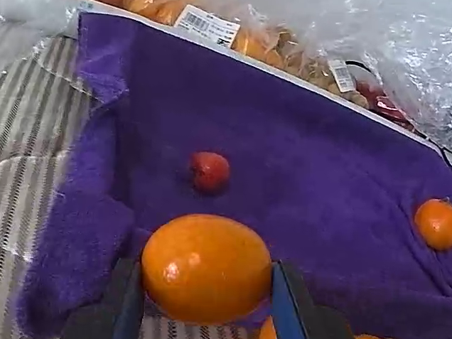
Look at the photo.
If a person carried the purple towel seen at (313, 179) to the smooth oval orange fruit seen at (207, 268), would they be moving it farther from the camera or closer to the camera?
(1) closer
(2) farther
(1)
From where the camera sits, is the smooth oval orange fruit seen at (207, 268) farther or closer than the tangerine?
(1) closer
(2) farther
(1)
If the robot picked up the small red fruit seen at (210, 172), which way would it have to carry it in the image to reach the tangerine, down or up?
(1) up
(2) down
(2)
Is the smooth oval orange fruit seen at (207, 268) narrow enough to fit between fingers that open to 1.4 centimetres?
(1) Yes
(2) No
(2)
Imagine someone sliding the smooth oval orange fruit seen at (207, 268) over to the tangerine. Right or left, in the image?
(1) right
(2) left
(1)
